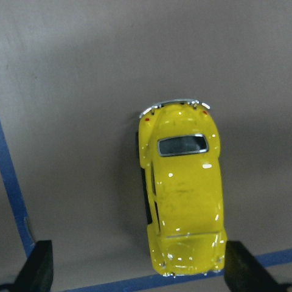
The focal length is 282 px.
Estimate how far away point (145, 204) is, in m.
0.185
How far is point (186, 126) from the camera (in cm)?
15.4
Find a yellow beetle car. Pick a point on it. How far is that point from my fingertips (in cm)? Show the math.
Where the fingertips would meet: pixel (136, 248), depth ≈ 16.0 cm
Yellow beetle car: pixel (182, 194), depth ≈ 15.3 cm
Ahead = object depth - fingertip depth = 15.3 - 16.0 = -0.7 cm
Right of the fingertips ≈ 2.5 cm
Down from the fingertips ≈ -3.2 cm
Distance = sqrt(ahead^2 + right^2 + down^2) = sqrt((-0.7)^2 + 2.5^2 + (-3.2)^2) = 4.1 cm
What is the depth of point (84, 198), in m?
0.190
